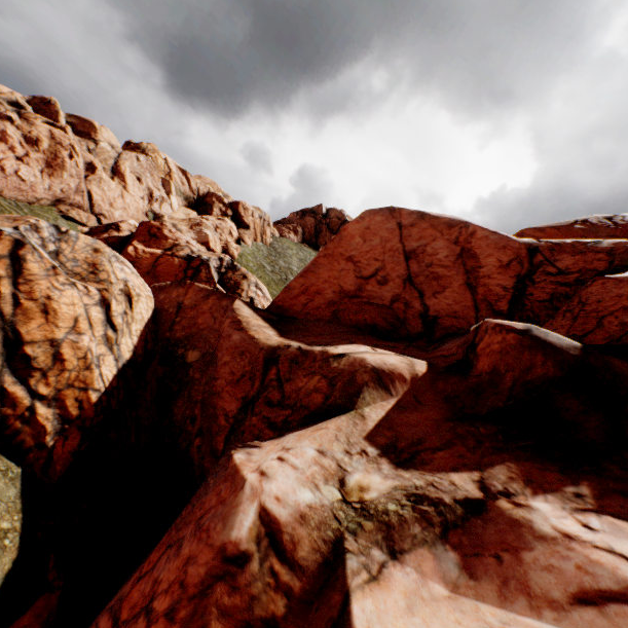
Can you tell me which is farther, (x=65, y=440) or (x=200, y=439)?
(x=200, y=439)

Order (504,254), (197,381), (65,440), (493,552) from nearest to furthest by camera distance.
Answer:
(493,552) < (65,440) < (197,381) < (504,254)

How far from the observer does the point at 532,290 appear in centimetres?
1745

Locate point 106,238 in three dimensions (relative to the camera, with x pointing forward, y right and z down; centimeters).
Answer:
(2311, -1470, -531)

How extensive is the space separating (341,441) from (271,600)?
3681 mm

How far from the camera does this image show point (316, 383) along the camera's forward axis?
11.2 meters

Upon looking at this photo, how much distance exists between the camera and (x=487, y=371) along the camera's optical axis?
1147 cm

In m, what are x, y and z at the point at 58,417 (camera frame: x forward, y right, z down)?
(11.07, -8.77, 3.56)

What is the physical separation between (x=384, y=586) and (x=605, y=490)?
517 cm

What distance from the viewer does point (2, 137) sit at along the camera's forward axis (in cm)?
2123

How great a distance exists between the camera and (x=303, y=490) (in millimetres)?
6595

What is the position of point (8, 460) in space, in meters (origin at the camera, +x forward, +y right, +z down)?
(10.03, -9.52, 4.58)

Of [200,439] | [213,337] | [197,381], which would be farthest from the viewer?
[213,337]

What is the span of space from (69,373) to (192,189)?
4517cm

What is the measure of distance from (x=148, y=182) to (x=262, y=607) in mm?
39569

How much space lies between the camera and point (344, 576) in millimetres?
5390

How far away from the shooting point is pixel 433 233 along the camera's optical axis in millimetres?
22662

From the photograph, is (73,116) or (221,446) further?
(73,116)

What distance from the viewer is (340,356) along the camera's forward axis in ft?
39.6

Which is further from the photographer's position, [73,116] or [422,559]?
[73,116]

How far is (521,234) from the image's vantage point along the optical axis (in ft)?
92.2

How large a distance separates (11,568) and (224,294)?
12.9 m

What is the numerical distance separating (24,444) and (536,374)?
16.1m
